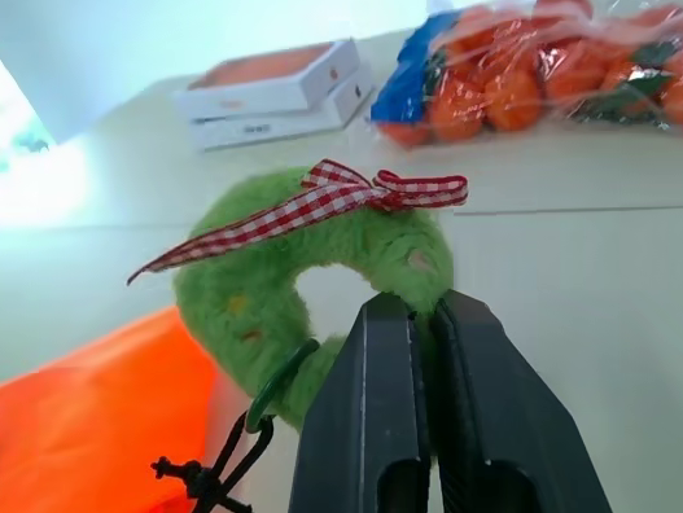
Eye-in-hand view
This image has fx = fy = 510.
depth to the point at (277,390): 0.102 m
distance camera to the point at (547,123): 0.337 m
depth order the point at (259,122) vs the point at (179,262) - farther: the point at (259,122)
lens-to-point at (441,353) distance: 0.081 m
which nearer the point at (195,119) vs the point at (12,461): the point at (12,461)
